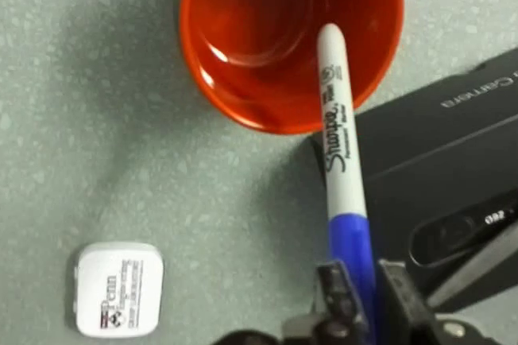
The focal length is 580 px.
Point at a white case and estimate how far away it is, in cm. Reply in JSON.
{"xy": [118, 290], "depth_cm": 33.8}
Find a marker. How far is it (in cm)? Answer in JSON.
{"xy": [342, 134], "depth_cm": 19.7}
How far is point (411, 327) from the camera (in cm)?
13.2
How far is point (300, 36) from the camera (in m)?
0.30
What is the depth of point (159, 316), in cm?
36.9
